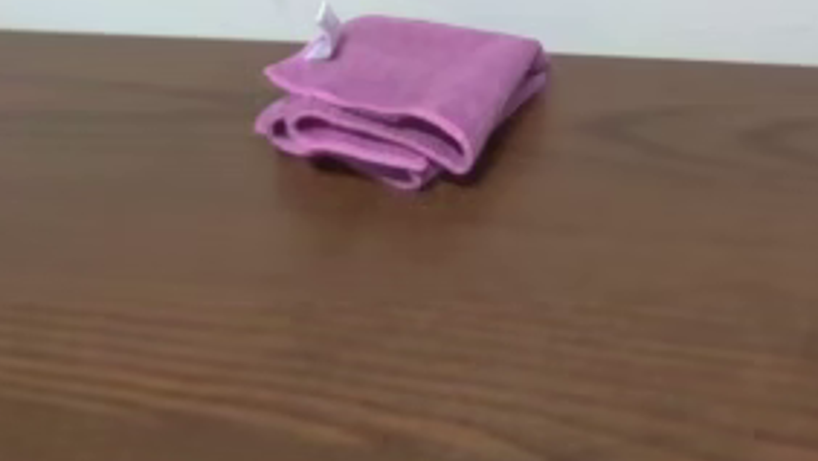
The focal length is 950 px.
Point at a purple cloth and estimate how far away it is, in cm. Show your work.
Position in the image: (395, 108)
Endpoints: (275, 82), (504, 119)
Span in pixels = sqrt((504 - 275)^2 + (119 - 82)^2) = 232 px
Real span: about 11.6 cm
Depth = focal length * real span / span in pixels = 950 * 11.6 / 232 = 47.5 cm
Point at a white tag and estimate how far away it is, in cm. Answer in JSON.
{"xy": [323, 44], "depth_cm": 50.3}
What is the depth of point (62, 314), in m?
0.395
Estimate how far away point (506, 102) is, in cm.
50.0
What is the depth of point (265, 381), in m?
0.358
